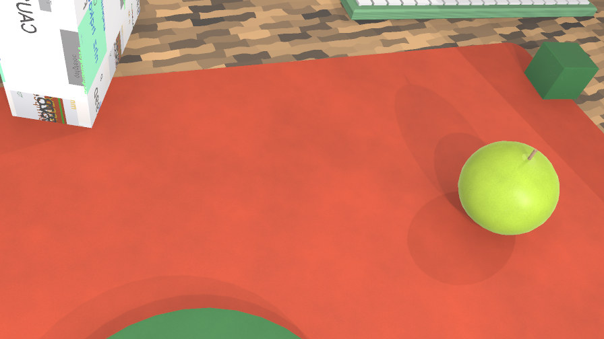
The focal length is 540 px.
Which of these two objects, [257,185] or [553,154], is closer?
[257,185]

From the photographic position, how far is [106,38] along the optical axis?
443mm

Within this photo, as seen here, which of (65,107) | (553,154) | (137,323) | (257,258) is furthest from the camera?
(553,154)

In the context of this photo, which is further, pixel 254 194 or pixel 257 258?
pixel 254 194

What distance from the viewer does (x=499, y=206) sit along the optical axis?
0.404 meters

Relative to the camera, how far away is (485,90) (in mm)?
575

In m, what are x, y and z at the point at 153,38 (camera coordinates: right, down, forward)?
(-0.145, -0.127, 0.529)

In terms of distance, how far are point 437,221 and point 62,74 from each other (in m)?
0.310

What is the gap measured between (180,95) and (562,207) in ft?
1.158

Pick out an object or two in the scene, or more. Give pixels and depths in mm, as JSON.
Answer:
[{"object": "block", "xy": [560, 70], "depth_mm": 557}]

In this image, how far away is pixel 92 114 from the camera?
1.427 ft

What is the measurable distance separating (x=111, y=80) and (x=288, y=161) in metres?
0.173

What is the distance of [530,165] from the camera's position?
405mm

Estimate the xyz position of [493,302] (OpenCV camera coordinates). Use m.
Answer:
(0.142, 0.099, 0.403)

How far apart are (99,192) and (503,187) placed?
0.297 metres

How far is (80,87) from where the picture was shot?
406mm

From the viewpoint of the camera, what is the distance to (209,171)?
1.421 feet

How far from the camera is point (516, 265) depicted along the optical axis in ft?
1.411
